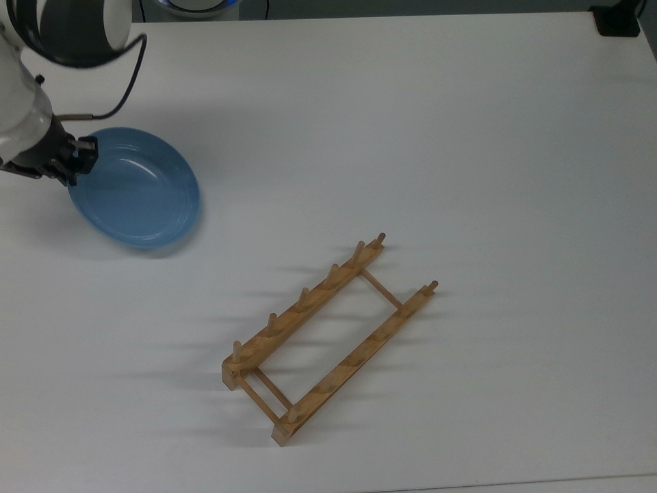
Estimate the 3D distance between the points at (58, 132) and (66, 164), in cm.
8.1
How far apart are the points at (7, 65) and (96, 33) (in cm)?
8.9
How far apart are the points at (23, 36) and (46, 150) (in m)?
0.154
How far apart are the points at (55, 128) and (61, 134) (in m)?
0.016
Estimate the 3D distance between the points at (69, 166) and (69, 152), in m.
0.058
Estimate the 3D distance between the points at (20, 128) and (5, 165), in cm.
15.6
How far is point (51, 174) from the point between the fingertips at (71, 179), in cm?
5.0
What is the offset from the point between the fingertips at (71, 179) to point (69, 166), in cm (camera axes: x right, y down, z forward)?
1.2, -1.2, -5.0
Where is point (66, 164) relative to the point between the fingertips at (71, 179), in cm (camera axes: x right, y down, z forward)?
1.3, -1.1, -7.0
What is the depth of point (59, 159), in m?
0.756
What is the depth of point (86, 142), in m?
0.768
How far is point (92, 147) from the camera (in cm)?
76.4
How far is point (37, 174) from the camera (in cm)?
79.9
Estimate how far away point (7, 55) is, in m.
0.566
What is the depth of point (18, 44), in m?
0.596
